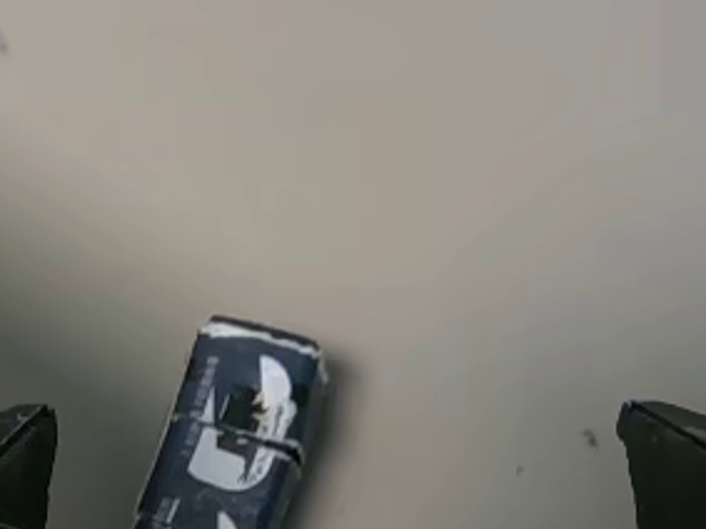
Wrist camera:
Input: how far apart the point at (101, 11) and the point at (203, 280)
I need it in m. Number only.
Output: 0.051
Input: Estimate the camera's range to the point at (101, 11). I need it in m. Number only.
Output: 0.162
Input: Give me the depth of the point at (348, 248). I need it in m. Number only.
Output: 0.144
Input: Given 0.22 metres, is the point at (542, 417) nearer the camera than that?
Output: yes
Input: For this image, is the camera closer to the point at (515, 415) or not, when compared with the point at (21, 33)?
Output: yes
